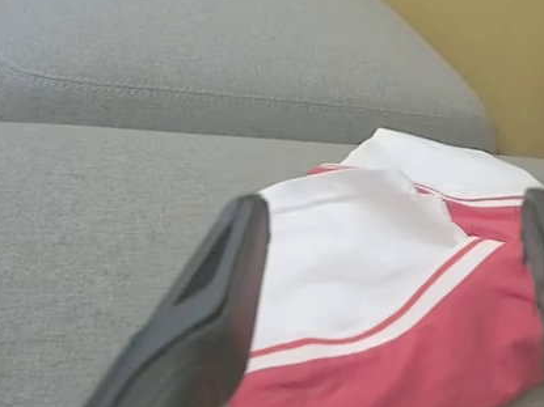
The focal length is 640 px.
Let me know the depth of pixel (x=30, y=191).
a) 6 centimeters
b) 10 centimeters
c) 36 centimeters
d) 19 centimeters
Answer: c
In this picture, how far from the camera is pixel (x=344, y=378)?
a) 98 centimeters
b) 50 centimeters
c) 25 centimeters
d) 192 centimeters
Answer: c
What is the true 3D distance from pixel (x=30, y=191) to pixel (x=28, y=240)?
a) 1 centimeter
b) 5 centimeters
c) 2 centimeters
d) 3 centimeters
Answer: b
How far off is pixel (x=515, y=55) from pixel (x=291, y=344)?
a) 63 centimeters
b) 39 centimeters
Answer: a
